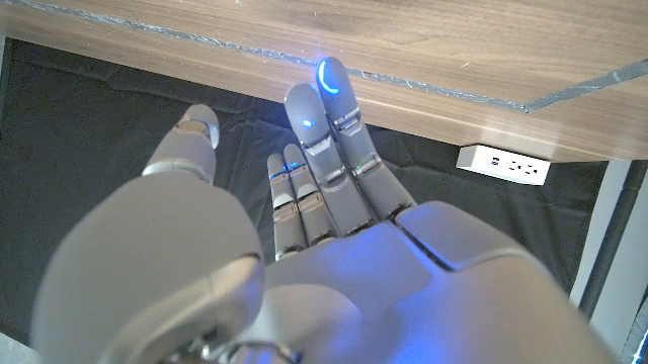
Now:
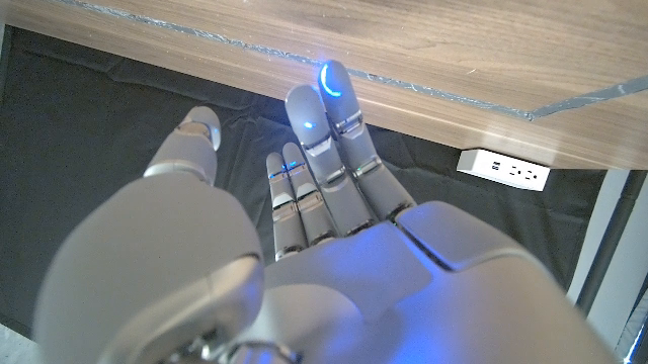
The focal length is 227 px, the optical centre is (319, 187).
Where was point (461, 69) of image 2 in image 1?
[454, 62]
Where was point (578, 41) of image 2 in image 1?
[570, 29]
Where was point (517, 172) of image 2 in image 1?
[517, 167]
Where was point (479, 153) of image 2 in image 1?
[478, 149]
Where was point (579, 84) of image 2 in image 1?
[574, 73]
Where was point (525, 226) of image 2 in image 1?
[528, 222]
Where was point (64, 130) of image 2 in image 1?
[64, 139]
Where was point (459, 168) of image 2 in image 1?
[458, 165]
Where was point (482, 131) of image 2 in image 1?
[480, 127]
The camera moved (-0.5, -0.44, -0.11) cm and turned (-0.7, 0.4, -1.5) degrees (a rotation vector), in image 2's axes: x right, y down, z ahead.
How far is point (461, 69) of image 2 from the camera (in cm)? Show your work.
Same point in image 1: (454, 62)
Lens distortion: small, but non-square pixels can throw off triangulation
Depth ≈ 20.7 cm
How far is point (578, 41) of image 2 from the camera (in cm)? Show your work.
Same point in image 1: (570, 29)
Lens distortion: small, but non-square pixels can throw off triangulation
Depth ≈ 14.1 cm
